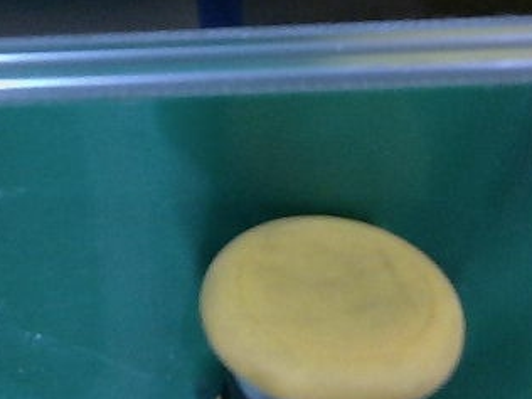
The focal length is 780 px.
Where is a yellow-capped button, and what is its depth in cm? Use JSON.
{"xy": [327, 313], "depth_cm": 12.0}
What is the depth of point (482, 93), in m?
0.121
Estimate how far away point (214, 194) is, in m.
0.134
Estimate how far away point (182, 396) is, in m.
0.157
